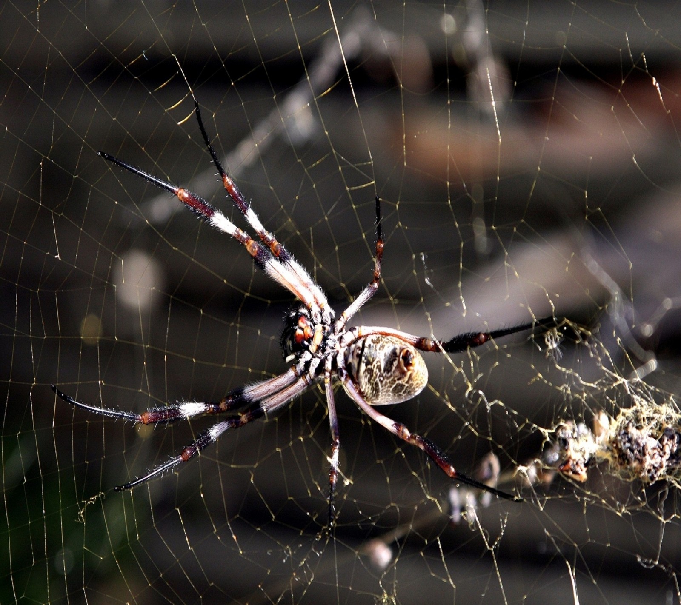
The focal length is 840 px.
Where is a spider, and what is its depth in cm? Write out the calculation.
Location: (307, 348)
Edges: (99, 154), (518, 497)
Apparent span = √((518 - 99)² + (497 - 154)²) = 541 px
Actual span ≈ 10.2 cm
Depth = focal length × actual span / apparent span = 840 × 10.2 / 541 = 15.8 cm
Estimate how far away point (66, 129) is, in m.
0.213
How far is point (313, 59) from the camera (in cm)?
19.1
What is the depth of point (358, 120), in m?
0.195
